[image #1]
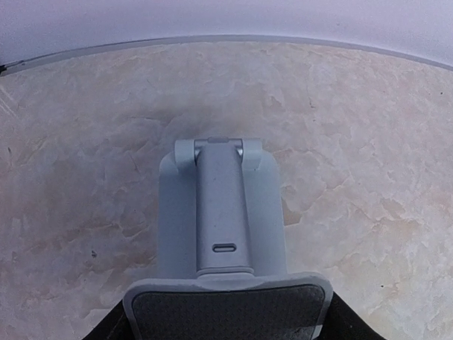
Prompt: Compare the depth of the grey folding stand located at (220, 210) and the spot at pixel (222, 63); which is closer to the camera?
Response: The grey folding stand located at (220, 210)

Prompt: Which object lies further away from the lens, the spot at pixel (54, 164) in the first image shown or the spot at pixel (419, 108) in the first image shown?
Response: The spot at pixel (419, 108) in the first image shown

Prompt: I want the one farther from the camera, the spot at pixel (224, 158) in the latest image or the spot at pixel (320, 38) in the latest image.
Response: The spot at pixel (320, 38) in the latest image

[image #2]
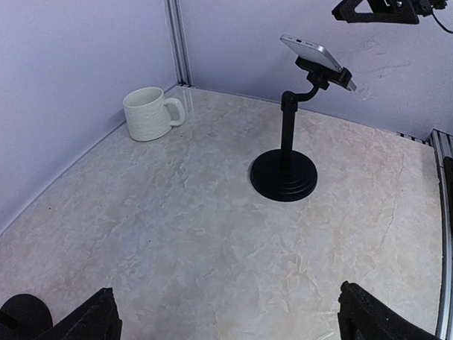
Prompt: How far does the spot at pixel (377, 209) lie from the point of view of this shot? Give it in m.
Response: 0.365 metres

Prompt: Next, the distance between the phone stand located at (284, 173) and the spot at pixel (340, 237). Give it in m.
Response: 0.138 metres

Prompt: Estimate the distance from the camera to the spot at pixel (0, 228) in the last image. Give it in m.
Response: 0.394 metres

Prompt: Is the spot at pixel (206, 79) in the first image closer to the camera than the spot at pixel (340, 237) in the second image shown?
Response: Yes

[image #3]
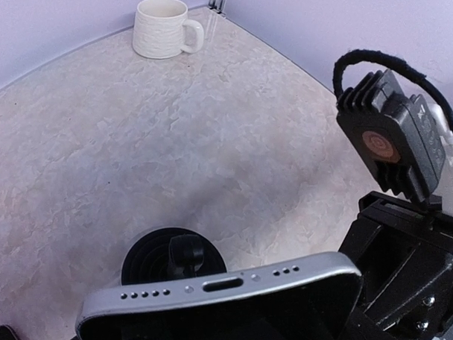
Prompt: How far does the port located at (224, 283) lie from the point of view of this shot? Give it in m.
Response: 0.052 metres

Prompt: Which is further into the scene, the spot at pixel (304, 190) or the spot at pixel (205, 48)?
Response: The spot at pixel (205, 48)

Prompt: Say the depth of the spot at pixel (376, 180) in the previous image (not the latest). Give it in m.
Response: 0.409 metres

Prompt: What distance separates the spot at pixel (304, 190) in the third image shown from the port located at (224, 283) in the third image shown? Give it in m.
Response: 0.325 metres

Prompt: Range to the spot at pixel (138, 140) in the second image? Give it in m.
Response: 0.543 metres

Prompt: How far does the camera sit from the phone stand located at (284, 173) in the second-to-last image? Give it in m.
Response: 0.419 metres

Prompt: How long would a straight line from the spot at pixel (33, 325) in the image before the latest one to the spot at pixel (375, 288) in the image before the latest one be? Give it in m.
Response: 0.455 metres

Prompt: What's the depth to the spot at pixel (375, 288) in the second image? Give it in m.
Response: 0.275 metres

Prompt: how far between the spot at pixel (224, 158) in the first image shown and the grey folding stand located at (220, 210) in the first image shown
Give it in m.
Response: 0.033 metres

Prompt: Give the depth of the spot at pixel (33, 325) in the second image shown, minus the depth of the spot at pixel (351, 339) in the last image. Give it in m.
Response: 0.180 metres

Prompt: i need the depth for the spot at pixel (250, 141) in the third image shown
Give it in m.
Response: 0.380 metres

